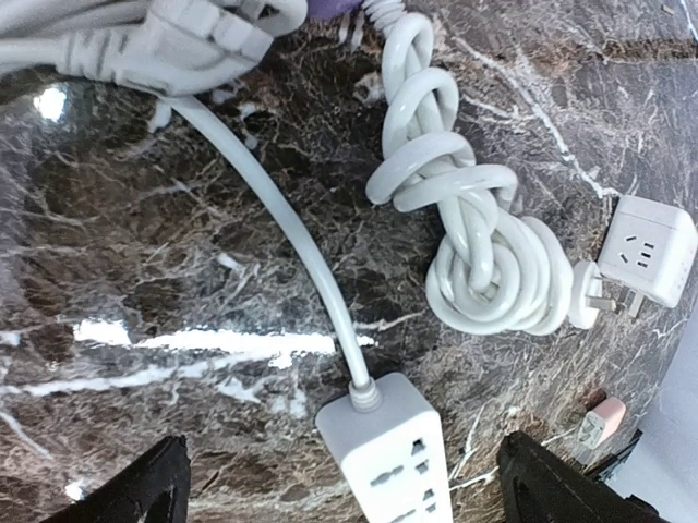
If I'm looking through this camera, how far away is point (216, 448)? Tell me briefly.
I'd say 15.0 cm.
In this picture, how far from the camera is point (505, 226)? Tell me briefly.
Looks like 12.5 cm.
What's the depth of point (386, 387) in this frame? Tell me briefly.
That's 16.3 cm.
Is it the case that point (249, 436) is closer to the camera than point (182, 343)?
No
